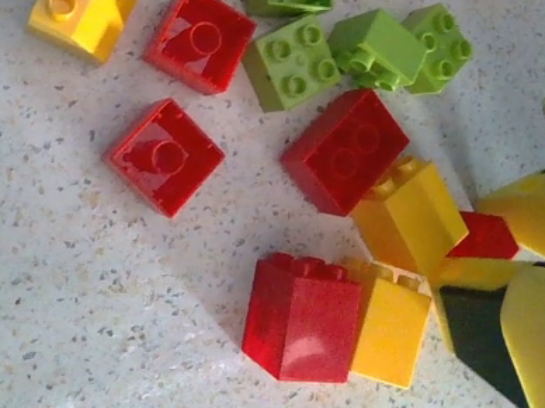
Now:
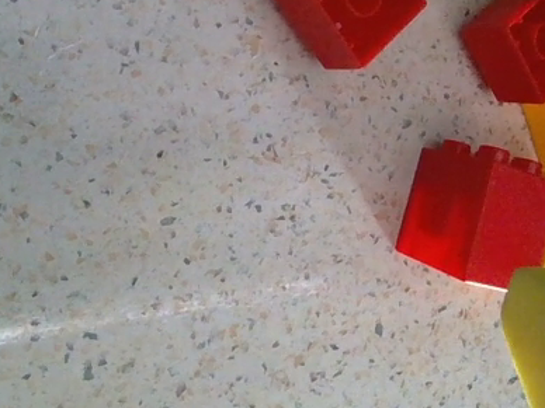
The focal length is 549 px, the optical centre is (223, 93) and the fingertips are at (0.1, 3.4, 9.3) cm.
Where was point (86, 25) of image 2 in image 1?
out of view
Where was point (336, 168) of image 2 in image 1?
[177, 289]
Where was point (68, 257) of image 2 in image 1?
out of view
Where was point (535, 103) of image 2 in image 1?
[341, 215]
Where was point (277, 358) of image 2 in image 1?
out of view
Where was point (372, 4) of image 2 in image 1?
[178, 164]
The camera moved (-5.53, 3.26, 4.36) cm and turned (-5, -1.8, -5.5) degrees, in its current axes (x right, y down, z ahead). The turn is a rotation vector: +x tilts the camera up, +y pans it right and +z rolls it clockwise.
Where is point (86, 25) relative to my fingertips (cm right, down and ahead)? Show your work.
In image 1: out of view, so can't triangulate
Estimated depth ≈ 15.0 cm
Right of the camera = (x − centre x) × depth / focal length = (86 − 223) × 15.0 / 549 = -3.7 cm
Down from the camera = (y − centre y) × depth / focal length = (25 − 93) × 15.0 / 549 = -1.9 cm
Offset = (right, down, depth) − fingertips = (-3.7, -1.9, 15.0) − (0.1, 3.4, 9.3) = (-3.8, -5.3, 5.7) cm
If I closed now, would that point be between the fingertips? no
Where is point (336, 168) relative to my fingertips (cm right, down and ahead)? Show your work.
In image 1: (177, 289)
Lens distortion: small
Corrected for the turn = (177, 289) rotated by (5, 1.8, 5.5) degrees = (180, 232)
Parallax in x = 180 − 336 = -156 px
Pixels from centre = 180 − 223 = -43 px
Depth = (focal length × move right − pixels from centre × move ahead) / parallax = (549 × (-5.53) − (-43) × 4.36) / (-156) = (-3035.97 − (-187.48)) / (-156) = -2848.49 / (-156) = 18.3 cm
Right of the camera = (x − centre x) × depth / focal length = (336 − 223) × 18.3 / 549 = 3.8 cm
Down from the camera = (y − centre y) × depth / focal length = (168 − 93) × 18.3 / 549 = 2.5 cm
Offset = (right, down, depth) − fingertips = (3.8, 2.5, 18.3) − (0.1, 3.4, 9.3) = (3.7, -0.9, 9.0) cm
If I closed now, would that point be between the fingertips? no
